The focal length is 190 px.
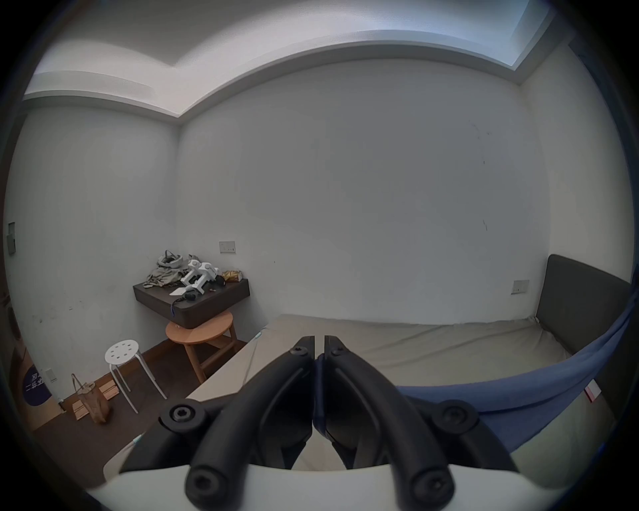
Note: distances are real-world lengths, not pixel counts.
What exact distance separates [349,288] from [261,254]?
65.6 cm

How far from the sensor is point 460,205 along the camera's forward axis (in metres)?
0.87

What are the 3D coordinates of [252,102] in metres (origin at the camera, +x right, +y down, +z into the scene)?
(-0.532, -1.213, 1.106)

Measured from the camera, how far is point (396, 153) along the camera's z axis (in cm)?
92.6

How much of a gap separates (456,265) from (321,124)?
1200mm

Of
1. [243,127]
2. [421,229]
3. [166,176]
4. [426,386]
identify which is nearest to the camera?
[426,386]

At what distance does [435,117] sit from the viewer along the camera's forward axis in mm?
800

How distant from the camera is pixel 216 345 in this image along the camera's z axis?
1.56 m

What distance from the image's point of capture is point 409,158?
2.985 ft

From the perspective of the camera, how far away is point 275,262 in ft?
4.19

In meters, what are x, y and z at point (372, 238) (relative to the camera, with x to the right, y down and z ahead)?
(0.304, -0.103, 1.061)

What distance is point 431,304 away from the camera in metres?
1.02

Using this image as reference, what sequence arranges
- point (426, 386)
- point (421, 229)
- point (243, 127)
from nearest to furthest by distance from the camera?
point (426, 386) < point (421, 229) < point (243, 127)

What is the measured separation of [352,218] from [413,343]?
2.594 feet

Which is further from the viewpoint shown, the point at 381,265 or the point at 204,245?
the point at 204,245

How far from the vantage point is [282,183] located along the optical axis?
3.805 feet

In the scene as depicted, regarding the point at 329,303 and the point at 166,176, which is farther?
the point at 166,176

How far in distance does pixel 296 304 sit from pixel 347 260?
1.581 feet

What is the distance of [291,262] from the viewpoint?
1.24 meters

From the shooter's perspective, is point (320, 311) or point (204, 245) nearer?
point (320, 311)

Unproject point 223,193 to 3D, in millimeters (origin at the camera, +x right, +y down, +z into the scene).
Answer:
(-762, -497, 1313)

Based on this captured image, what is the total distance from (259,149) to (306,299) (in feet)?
3.65

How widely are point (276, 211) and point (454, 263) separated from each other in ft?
3.83
